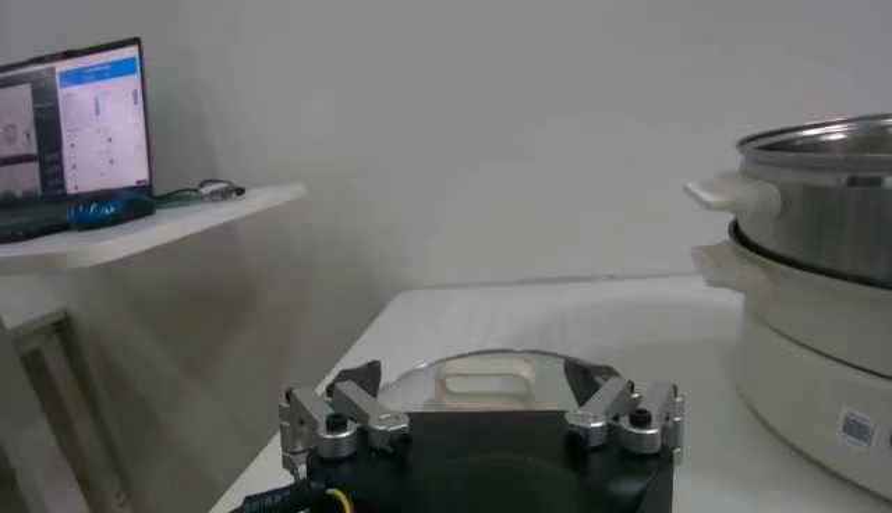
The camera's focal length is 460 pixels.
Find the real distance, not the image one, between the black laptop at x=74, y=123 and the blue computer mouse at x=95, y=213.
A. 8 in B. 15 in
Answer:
B
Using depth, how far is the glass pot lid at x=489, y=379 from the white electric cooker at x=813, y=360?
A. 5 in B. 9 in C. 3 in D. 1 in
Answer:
B
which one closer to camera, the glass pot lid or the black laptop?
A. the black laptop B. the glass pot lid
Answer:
B
